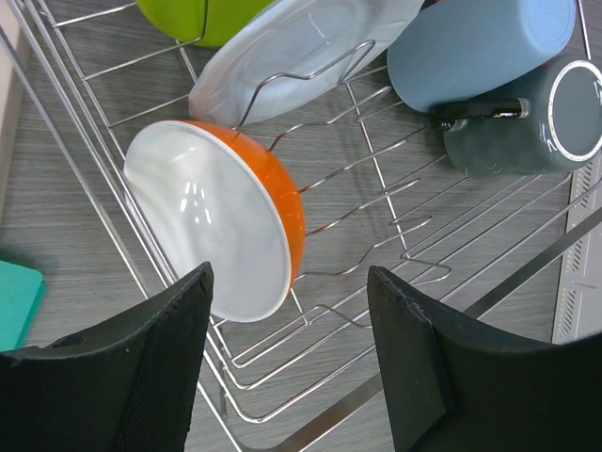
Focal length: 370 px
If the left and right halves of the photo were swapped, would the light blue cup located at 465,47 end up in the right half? no
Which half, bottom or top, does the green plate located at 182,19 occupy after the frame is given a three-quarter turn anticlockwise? top
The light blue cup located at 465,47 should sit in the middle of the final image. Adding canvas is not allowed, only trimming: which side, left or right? left
